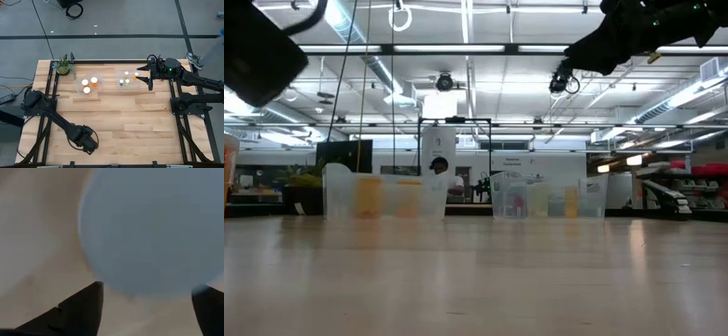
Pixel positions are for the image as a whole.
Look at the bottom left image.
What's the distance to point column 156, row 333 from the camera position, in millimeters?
Approx. 163 mm
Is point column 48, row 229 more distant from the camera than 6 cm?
Yep
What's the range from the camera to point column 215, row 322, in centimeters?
Approx. 7.6 cm
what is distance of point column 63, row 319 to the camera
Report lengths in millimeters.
Approx. 65 mm
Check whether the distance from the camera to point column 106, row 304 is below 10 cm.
Nope
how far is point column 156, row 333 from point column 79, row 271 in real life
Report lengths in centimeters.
Approx. 8.8 cm
